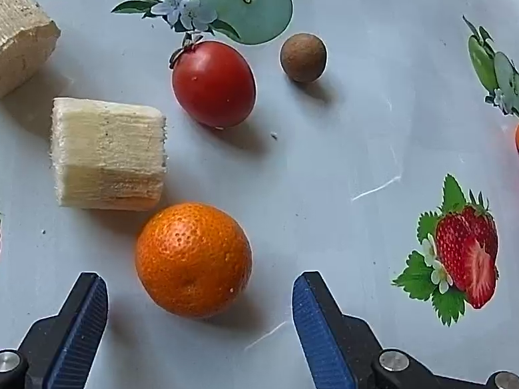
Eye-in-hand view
Taking error as where the robot ended minus where it should be, in image x increasing rightward: if it should be at the small brown fruit at (302, 55) but ended at the tomato at (213, 82), is the error positive or negative?
=> Negative.
To avoid crossing, the arm entering from the image's left edge should take which object, the tomato at (213, 82) or the small brown fruit at (302, 55)?
=> The tomato.
